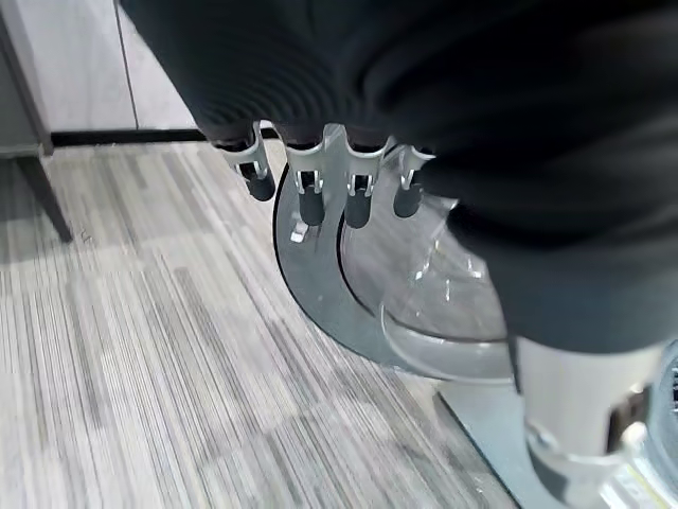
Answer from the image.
The distance of the surface at (181, 227) from the surface at (232, 19) is about 927 mm.
The range from the camera to the surface at (484, 449) is 611 mm.
The Euclidean distance from the surface at (110, 490) to the surface at (484, 449) measures 612 mm.
Of the two, the surface at (328, 388) and the surface at (232, 19), the one nearest the camera is the surface at (232, 19).
When the surface at (181, 227) and the surface at (110, 490) are compared by camera distance, the farther is the surface at (181, 227).
The distance between the camera and the surface at (574, 415) comes out to 79 mm.
The surface at (216, 60) lies at roughly 71 mm from the camera.
